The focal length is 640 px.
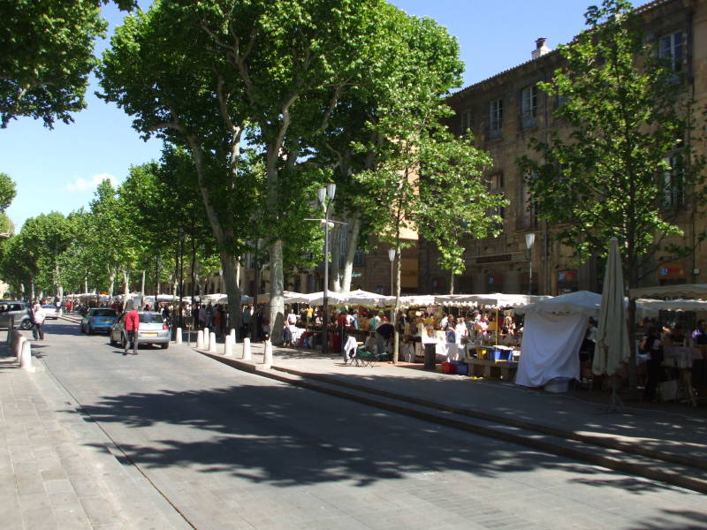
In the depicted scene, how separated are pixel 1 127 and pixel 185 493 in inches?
718

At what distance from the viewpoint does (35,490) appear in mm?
5914

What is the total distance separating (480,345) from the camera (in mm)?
18234

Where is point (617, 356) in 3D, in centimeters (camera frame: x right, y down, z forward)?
(478, 166, 1155)

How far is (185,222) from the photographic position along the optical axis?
133ft

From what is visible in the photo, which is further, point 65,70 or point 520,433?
point 65,70

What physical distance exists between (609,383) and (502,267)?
1727cm

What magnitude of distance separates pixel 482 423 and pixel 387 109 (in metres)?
13.9

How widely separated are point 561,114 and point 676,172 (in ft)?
11.9

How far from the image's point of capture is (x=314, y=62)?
83.7 feet

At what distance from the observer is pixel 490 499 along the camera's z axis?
626 cm

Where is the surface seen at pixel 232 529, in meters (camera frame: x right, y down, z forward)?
(-1.00, 2.19, 5.28)

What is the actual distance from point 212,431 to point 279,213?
18888mm

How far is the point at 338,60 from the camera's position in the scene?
2536 cm

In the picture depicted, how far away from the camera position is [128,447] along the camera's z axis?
27.3 ft

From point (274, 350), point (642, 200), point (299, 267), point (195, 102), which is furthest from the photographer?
point (299, 267)

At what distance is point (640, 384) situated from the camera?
1538cm

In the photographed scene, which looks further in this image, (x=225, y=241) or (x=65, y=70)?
(x=225, y=241)

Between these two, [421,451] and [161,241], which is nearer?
[421,451]

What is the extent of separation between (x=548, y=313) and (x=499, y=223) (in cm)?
1486

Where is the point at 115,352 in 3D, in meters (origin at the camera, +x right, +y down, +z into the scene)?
(-8.68, 3.21, 23.27)

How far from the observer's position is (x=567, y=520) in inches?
223

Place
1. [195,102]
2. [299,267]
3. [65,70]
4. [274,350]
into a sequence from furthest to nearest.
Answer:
[299,267]
[195,102]
[274,350]
[65,70]
